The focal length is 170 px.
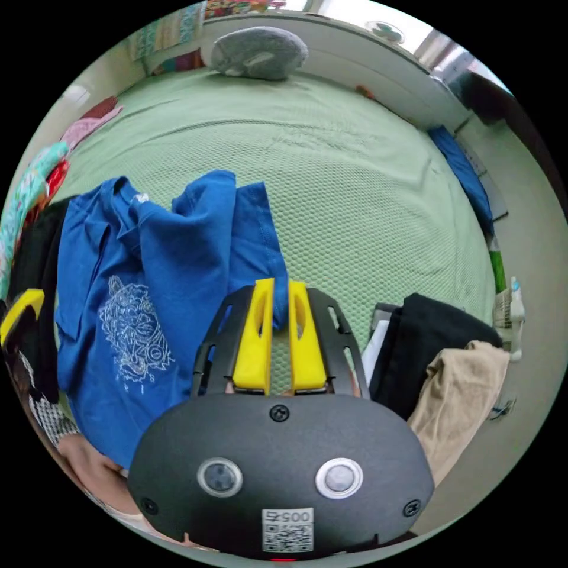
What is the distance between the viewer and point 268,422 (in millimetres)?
42

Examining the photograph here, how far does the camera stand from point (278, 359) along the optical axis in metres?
0.153

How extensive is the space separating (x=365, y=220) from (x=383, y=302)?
114mm

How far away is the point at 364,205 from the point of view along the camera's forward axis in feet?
0.683

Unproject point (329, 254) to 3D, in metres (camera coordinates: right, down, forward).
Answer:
(0.055, -0.037, 0.183)

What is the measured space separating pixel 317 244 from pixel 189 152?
0.797 ft

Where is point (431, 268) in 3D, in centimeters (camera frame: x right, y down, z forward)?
(24.8, -3.1, 20.9)

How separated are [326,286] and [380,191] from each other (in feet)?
0.667

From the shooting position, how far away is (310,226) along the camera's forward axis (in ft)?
0.610

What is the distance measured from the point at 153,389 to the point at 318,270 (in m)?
0.225

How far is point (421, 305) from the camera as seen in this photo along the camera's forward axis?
128 mm

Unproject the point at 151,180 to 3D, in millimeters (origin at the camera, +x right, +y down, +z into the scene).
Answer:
(-187, -153, 163)

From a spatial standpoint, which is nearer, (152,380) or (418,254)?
(152,380)

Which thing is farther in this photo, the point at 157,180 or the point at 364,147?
the point at 364,147

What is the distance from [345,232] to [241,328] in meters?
0.175

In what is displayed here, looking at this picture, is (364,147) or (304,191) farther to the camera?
(364,147)

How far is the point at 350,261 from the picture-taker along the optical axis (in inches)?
7.28

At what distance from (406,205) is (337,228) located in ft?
0.587

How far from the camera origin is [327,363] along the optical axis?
0.066m

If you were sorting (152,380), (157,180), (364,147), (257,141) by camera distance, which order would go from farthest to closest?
(364,147) → (257,141) → (157,180) → (152,380)

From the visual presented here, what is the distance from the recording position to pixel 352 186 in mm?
213

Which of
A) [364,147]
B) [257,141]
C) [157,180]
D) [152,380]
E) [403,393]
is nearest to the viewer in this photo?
[403,393]

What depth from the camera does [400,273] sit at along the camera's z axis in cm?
19.3
